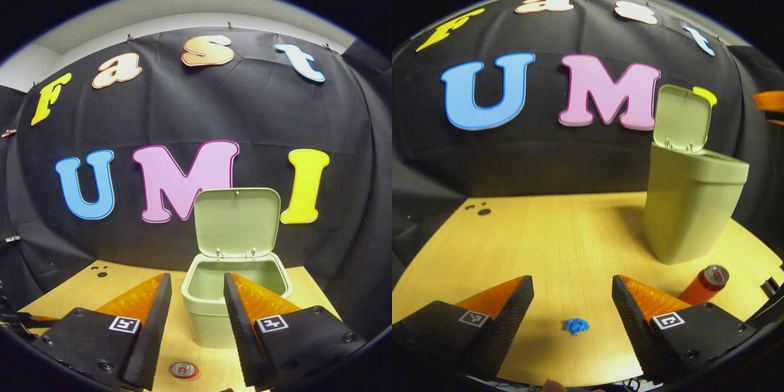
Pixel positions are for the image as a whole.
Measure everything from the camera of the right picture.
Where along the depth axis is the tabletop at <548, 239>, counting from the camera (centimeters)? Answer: 44.5
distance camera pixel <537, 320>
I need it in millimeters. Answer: 217
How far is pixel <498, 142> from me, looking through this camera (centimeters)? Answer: 49.5
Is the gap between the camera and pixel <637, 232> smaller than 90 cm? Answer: Yes.
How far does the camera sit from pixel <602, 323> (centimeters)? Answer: 22.0
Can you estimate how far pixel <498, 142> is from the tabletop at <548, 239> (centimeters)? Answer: 38.8
